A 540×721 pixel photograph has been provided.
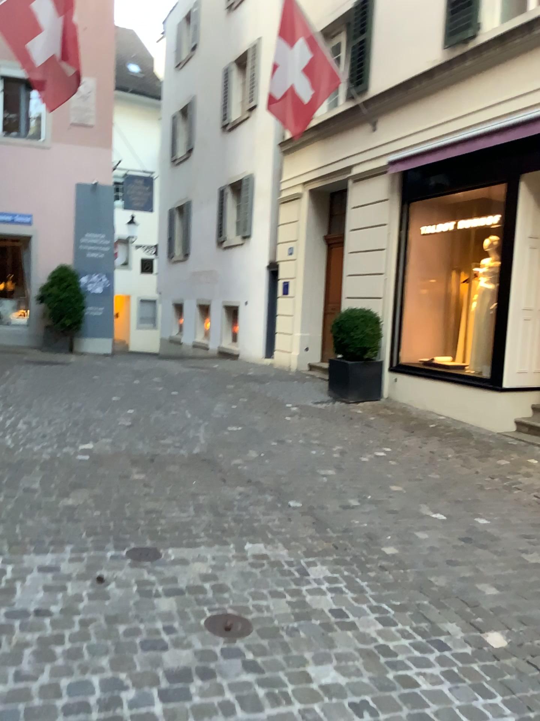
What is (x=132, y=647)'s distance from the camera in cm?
229

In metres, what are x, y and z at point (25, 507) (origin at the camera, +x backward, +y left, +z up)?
(-3.59, 1.46, -0.93)

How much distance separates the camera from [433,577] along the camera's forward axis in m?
3.29

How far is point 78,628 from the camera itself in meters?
2.38

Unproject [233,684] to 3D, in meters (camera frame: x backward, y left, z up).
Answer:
(-2.15, 0.13, -1.19)

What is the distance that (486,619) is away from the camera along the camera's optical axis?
289 centimetres

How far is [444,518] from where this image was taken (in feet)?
14.1

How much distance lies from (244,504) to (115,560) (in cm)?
127

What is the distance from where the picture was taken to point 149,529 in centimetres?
348

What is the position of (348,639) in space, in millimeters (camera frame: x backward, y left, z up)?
(-2547, -340, -1221)

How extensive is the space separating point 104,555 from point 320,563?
45.6 inches

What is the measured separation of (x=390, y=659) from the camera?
2.44 meters

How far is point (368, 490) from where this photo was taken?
477 centimetres

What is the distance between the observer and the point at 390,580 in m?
3.19
